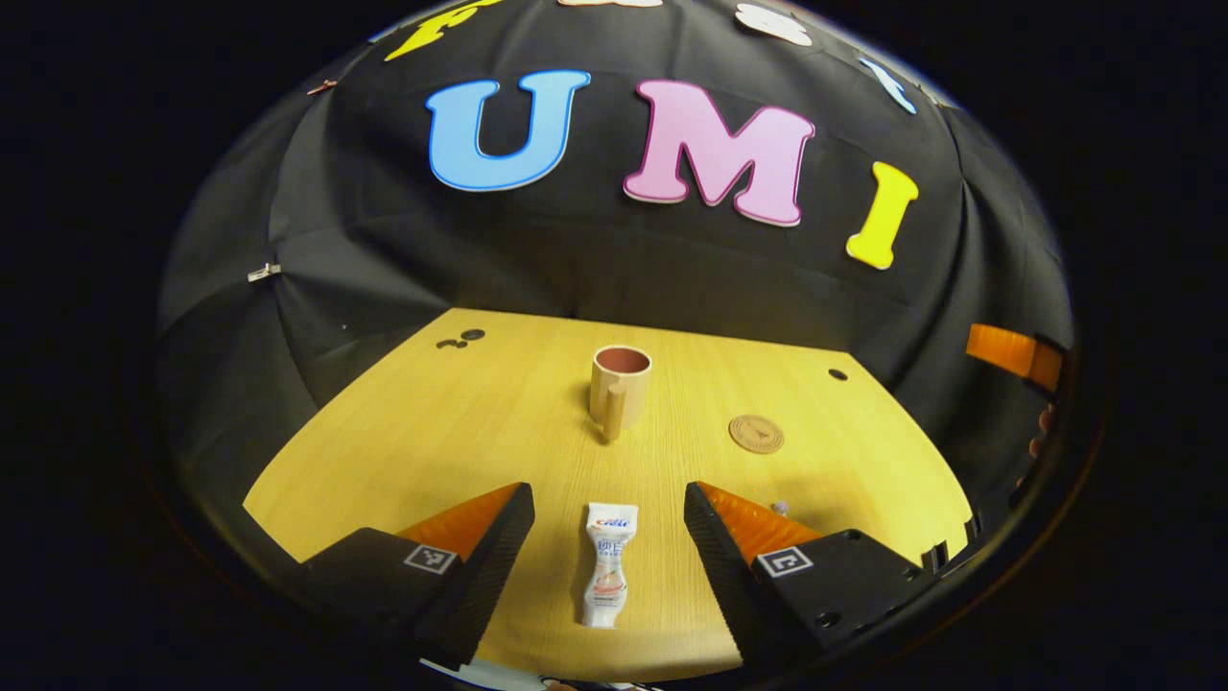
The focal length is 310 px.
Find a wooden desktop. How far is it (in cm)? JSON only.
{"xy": [431, 432], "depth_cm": 35.4}
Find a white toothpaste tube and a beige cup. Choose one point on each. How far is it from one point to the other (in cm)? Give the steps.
White toothpaste tube: pixel (606, 564), depth ≈ 20.2 cm
Beige cup: pixel (617, 386), depth ≈ 34.4 cm
Gap in the image plane ≈ 16.2 cm
Depth gap = 34.4 − 20.2 = 14.2 cm
Distance = √(gap in the image plane² + depth gap²) = √(16.2² + 14.2²) = 21.5 cm
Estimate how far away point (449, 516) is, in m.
0.10
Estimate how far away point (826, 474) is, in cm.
33.0
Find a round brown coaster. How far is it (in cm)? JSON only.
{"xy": [756, 433], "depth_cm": 41.1}
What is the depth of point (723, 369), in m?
0.58
